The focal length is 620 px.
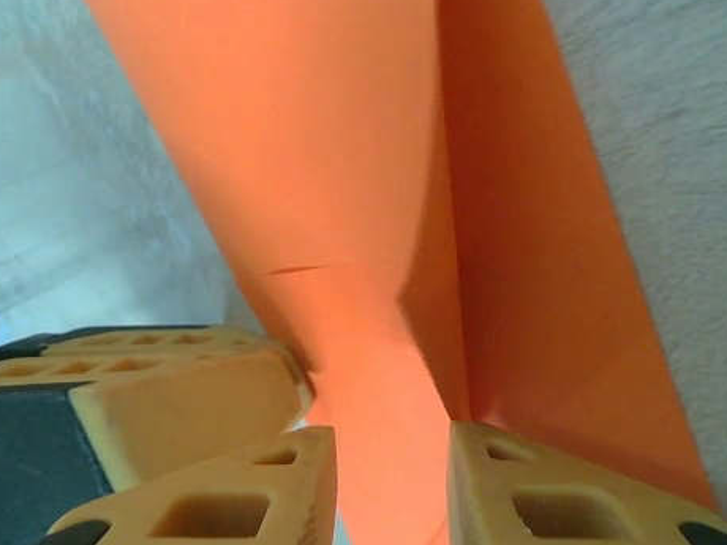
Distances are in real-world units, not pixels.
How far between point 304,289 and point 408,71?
5.8 cm

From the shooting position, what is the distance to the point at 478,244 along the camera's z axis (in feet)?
0.27

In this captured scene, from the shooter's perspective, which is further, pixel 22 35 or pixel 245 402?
pixel 22 35

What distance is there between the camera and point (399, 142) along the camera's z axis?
83 mm

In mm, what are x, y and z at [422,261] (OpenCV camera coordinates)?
(9, -2, 90)

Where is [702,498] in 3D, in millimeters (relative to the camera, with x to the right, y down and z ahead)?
(40, 27, 74)

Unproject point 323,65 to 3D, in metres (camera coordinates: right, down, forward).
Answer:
(-0.006, -0.029, 0.086)

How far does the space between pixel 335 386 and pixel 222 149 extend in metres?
0.05

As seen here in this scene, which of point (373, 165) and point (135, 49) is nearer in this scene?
point (373, 165)

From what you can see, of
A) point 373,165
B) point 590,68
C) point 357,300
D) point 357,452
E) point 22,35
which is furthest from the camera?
point 22,35

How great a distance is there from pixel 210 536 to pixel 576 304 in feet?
0.17

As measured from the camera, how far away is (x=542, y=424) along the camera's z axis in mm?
88

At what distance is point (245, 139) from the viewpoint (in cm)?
11.1

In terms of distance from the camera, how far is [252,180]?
117 mm

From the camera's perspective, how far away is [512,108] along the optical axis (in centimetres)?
6.7

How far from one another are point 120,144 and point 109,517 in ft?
0.38

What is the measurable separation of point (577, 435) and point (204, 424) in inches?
2.71

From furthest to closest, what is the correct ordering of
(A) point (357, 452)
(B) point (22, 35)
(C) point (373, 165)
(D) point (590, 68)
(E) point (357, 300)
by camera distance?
(B) point (22, 35) → (A) point (357, 452) → (E) point (357, 300) → (C) point (373, 165) → (D) point (590, 68)

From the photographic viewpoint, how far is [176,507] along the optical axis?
72 mm

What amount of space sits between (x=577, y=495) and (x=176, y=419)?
7.4cm

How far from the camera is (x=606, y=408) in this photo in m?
0.08

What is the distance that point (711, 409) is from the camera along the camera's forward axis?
0.07 metres

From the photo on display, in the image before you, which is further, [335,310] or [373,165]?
[335,310]
